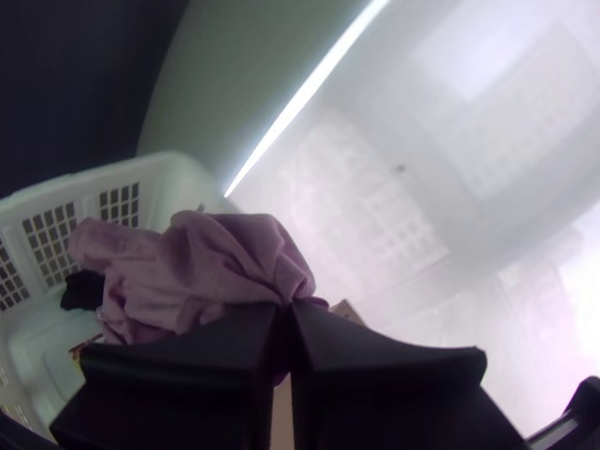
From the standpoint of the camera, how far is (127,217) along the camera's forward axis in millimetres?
478

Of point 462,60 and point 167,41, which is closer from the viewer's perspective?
point 462,60

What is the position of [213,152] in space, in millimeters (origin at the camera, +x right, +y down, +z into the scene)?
(-252, -217, 804)

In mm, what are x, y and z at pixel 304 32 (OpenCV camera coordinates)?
(17, -423, 529)

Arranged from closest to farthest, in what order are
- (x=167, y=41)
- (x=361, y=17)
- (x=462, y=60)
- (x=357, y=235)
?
(x=462, y=60) → (x=361, y=17) → (x=357, y=235) → (x=167, y=41)

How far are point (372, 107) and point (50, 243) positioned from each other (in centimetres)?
64.7

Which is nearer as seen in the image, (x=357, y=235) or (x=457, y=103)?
(x=457, y=103)

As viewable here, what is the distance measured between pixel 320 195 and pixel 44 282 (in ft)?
2.035

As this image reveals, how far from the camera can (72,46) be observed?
510 mm

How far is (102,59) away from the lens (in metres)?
0.633

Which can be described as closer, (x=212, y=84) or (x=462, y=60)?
(x=462, y=60)

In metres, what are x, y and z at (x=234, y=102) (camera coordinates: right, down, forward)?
(-0.170, -0.328, 0.702)

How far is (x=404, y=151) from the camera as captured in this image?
511mm

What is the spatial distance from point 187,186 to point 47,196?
0.829 feet

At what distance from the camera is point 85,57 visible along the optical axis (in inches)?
22.71

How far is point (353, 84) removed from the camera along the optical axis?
518 millimetres

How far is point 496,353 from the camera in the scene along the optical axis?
0.512m

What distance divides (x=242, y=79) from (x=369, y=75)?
342mm

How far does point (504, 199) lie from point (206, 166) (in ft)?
2.615

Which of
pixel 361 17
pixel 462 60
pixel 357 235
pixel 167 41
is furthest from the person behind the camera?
pixel 167 41

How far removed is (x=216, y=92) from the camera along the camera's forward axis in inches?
28.66

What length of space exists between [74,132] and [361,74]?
3.141 ft

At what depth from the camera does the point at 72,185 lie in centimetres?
33.3
